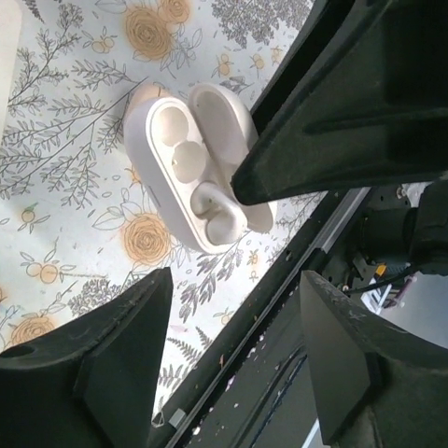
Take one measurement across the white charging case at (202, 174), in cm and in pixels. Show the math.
Actual size ≈ 6.0 cm
Endpoints: (177, 98), (227, 248)
Size in pixels = √((227 - 177)² + (248 - 98)²) = 158 px
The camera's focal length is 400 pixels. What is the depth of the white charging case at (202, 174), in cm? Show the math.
Distance = focal length · actual size / size in pixels = 400 · 6.0 / 158 = 15.2 cm
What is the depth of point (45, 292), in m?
0.28
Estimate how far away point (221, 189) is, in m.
0.16
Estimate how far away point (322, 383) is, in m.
0.11
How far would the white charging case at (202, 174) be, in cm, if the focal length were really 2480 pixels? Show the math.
Distance = focal length · actual size / size in pixels = 2480 · 6.0 / 158 = 94.2 cm
